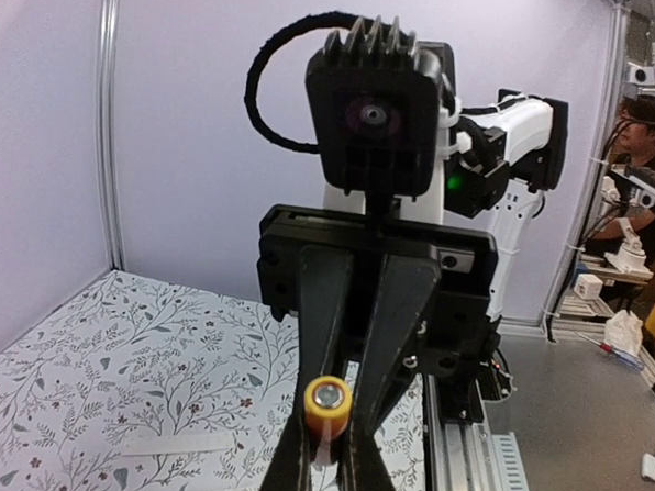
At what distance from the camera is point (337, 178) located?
0.407 ft

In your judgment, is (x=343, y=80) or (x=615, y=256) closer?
(x=343, y=80)

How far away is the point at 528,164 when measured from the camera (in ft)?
1.375

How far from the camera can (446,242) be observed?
0.485 feet

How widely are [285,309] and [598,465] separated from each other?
55.5 centimetres

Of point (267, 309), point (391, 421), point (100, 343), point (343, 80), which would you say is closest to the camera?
point (343, 80)

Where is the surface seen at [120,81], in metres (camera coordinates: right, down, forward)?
(-0.451, -0.354, 0.678)

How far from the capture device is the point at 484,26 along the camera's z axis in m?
0.544

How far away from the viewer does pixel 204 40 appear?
2.048ft

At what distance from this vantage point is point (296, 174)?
702 millimetres

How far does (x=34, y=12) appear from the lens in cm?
43.1

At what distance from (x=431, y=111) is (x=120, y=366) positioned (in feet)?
1.976

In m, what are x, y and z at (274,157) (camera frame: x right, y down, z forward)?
(-0.101, -0.167, 0.696)

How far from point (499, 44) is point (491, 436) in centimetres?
64.2

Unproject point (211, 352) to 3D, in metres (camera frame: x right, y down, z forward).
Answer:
(-0.194, 0.179, 0.592)

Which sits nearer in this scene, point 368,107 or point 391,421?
point 368,107

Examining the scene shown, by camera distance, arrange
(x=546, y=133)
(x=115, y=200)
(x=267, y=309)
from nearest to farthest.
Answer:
(x=546, y=133) → (x=267, y=309) → (x=115, y=200)

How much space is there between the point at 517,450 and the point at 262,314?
509 millimetres

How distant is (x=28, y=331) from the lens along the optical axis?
0.538 meters

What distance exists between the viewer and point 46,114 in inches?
21.23

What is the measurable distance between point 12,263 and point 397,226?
0.699m

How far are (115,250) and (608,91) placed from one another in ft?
3.700
